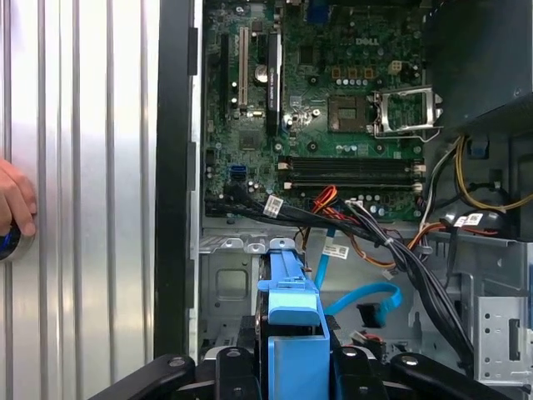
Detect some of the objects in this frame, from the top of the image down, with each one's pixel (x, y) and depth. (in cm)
1. black RAM slot: [224, 48], 36.2 cm
2. black RAM slot: [275, 54], 30.0 cm
3. green motherboard: [288, 113], 36.9 cm
4. metal CPU socket bracket: [381, 128], 36.7 cm
5. yellow cable: [458, 160], 35.1 cm
6. black RAM slot: [296, 164], 36.0 cm
7. black RAM slot: [306, 181], 35.8 cm
8. black cable bundle: [435, 301], 26.6 cm

